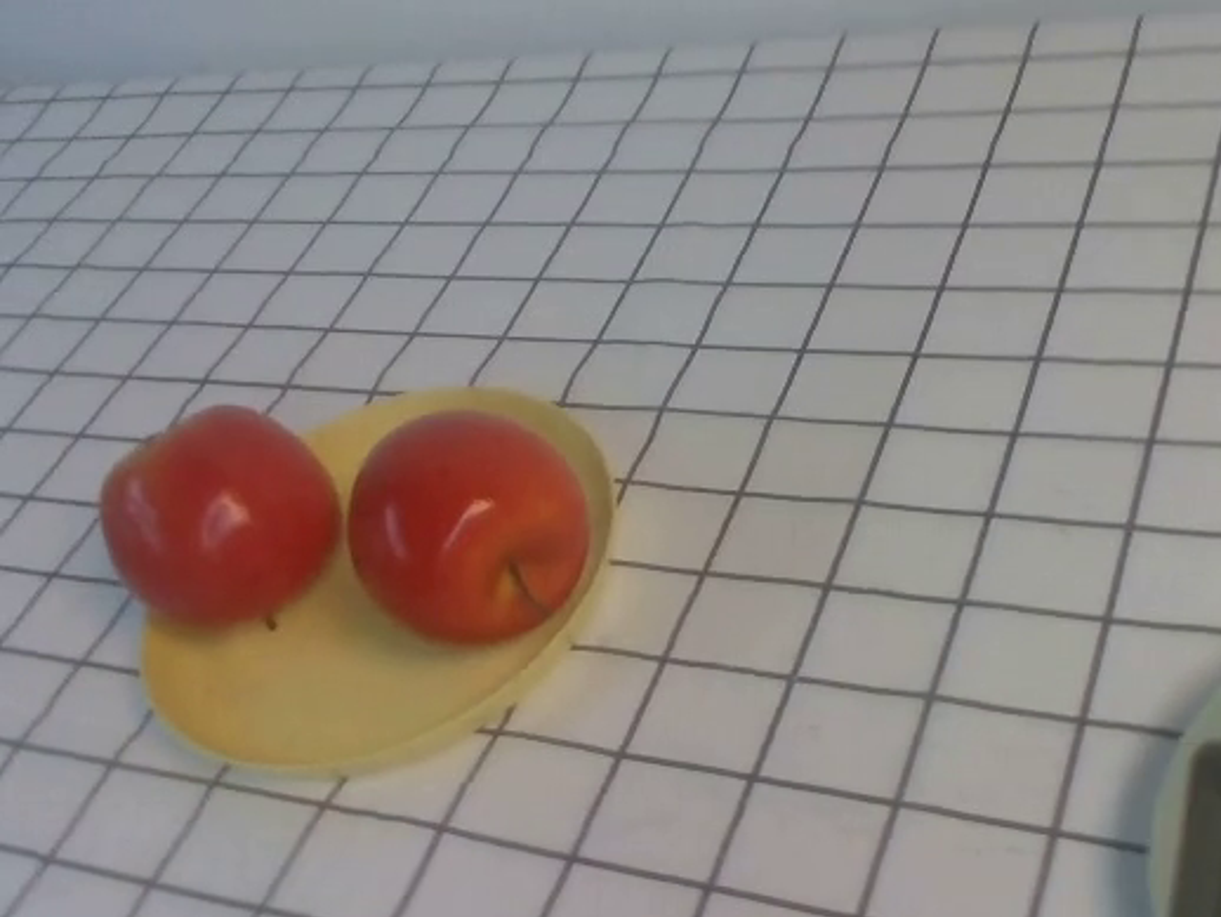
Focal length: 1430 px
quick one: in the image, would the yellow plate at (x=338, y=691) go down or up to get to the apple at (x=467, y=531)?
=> Up.
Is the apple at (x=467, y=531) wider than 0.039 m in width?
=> Yes.
